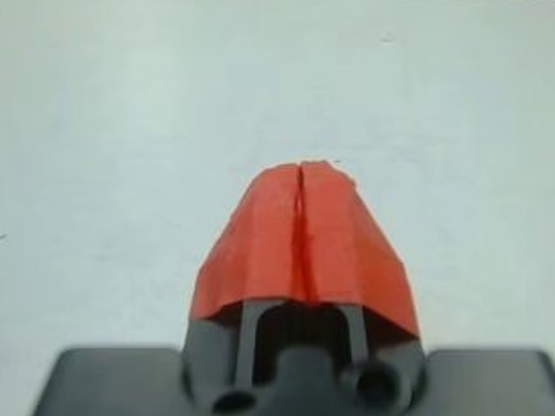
Input: How far back is the point at (22, 97) relative to the point at (488, 145), as seen by the camera, in millimetres?
Output: ~55 mm.
Input: What's the distance to the point at (97, 238) from the camera position, in millimetres?
Output: ~207 mm.
Input: How far is the point at (459, 254) from me, looking through this camera, in millimetres?
Output: ~197 mm.
Input: How much distance separates the camera from the point at (0, 74), in millimetres?
Output: ~364 mm.
Input: What's the depth to the point at (513, 199), in millimetres?
Output: ~229 mm.
Input: depth from camera for the point at (52, 116)
(Unit: millimetres)
Output: ~305 mm.
Input: Between the point at (488, 145) and the point at (97, 238), how far is it, in millimetres?
Output: ~196 mm.
